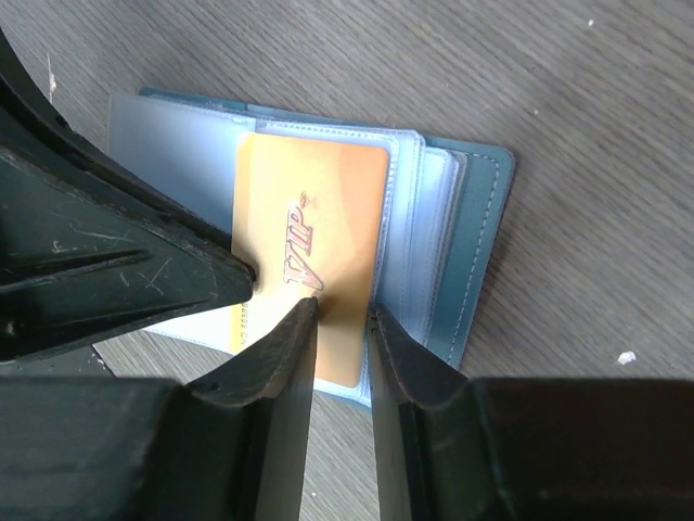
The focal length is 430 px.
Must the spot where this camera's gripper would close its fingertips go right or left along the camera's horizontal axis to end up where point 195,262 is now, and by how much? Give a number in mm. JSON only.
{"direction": "left", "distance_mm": 48}

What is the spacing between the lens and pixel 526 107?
12.5 centimetres

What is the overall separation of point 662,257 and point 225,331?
15.4 centimetres

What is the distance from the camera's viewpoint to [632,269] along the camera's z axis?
0.120m

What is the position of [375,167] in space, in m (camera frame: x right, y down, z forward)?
(0.009, -0.029, 0.136)

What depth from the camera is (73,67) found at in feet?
0.673

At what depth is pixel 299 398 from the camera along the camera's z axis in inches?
3.74

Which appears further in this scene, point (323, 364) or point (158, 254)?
point (323, 364)

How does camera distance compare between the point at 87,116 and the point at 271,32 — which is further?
the point at 87,116

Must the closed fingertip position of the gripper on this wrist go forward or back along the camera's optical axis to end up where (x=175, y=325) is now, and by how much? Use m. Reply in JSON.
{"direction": "forward", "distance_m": 0.040}

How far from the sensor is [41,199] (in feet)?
0.392

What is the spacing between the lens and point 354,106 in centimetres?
14.7

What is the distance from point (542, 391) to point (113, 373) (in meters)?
0.249

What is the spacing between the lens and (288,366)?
0.087 meters

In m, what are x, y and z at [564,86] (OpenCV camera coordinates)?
(0.061, -0.049, 0.120)

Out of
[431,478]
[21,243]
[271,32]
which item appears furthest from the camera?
[271,32]

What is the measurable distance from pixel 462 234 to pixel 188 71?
131 millimetres

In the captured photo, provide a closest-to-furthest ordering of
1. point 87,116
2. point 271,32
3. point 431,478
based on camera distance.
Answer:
point 431,478, point 271,32, point 87,116

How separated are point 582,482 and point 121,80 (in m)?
0.225

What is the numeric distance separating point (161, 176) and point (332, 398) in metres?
0.118

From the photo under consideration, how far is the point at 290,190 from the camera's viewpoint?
14.7 cm

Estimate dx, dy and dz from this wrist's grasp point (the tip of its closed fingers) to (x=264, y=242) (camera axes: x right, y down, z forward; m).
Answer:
(-0.028, -0.024, 0.004)

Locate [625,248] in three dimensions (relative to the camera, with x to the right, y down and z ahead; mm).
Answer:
(79, -3, 120)

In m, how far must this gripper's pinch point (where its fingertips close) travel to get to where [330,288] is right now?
0.009

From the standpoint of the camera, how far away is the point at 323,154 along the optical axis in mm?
141

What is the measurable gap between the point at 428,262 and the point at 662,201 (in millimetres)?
66
